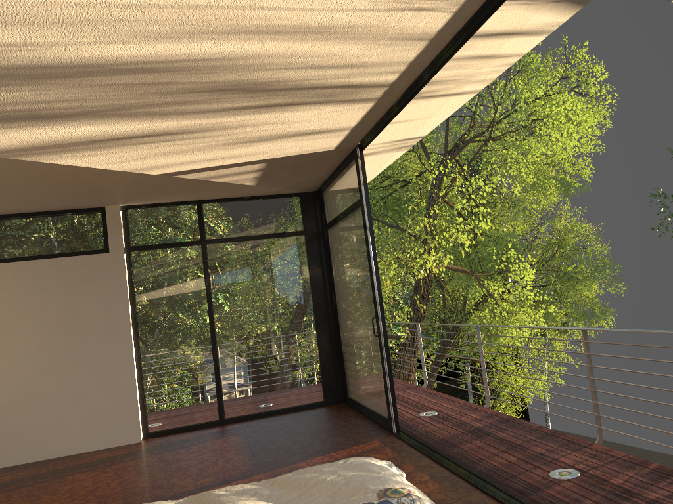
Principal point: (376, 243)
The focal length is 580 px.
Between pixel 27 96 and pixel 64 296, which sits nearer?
pixel 27 96

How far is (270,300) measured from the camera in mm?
6596

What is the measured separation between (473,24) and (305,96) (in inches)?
40.3

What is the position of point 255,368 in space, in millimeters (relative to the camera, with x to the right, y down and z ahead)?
(-1349, 1394, 6461)

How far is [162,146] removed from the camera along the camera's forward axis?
11.6ft

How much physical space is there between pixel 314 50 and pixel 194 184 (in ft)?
8.43

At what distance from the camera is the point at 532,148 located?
11.6 metres

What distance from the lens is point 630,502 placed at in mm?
2872

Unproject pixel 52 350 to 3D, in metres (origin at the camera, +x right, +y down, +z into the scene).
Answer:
(-3.25, 1.08, 5.83)

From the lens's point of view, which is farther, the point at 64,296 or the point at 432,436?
the point at 64,296

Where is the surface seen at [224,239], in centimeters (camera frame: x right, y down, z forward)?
(-172, -4, 653)

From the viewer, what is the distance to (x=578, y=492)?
121 inches

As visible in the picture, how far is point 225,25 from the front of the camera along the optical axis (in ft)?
7.39

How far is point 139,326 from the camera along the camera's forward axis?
6.18 m

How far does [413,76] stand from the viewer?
357 cm

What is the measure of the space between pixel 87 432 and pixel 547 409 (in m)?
30.8

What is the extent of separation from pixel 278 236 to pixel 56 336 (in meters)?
2.48

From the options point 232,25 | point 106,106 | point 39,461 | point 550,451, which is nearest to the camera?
point 232,25

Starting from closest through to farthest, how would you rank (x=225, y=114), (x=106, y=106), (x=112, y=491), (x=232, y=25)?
(x=232, y=25)
(x=106, y=106)
(x=225, y=114)
(x=112, y=491)

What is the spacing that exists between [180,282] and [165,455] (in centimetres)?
187

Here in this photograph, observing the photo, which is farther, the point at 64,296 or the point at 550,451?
the point at 64,296

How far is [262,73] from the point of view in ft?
9.31

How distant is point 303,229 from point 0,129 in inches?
169
